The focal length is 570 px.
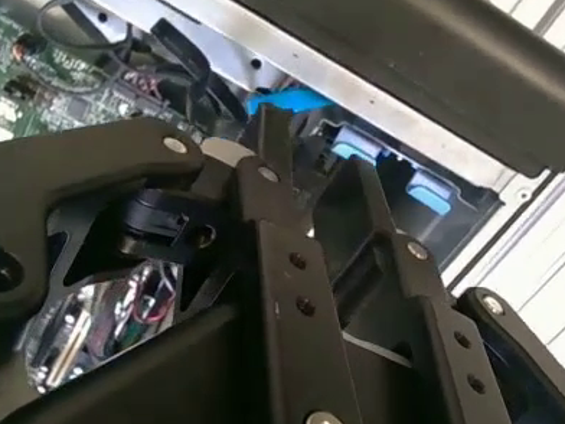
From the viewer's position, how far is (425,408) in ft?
0.278

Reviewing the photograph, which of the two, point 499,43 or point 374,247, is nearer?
point 374,247

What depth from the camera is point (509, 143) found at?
18.2cm

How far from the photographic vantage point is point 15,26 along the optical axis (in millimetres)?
331

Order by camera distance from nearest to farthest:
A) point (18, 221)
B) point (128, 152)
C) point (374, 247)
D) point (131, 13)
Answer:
point (18, 221)
point (128, 152)
point (374, 247)
point (131, 13)

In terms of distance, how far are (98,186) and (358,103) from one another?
10.8 cm

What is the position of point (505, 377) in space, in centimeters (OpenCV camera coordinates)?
(4.2, 3.1, 10.7)

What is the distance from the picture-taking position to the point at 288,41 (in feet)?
0.567

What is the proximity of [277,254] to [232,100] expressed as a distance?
0.168m

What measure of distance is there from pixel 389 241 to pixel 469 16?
88mm

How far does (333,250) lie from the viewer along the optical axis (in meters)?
0.137

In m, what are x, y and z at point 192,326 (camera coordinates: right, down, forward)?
(-0.013, 0.016, 0.082)

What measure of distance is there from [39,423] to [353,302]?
0.237 feet

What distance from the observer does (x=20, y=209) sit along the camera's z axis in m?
0.079

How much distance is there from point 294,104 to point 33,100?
0.227 metres

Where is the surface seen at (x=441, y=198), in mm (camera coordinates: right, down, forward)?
(57, -5, 203)

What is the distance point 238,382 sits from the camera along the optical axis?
77mm

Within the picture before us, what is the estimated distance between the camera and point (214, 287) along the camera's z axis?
10.6 centimetres

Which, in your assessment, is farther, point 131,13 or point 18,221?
point 131,13

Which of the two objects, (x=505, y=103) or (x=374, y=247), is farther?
(x=505, y=103)

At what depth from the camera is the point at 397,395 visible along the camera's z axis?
0.286ft

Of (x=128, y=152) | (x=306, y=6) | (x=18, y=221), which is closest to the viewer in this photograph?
(x=18, y=221)
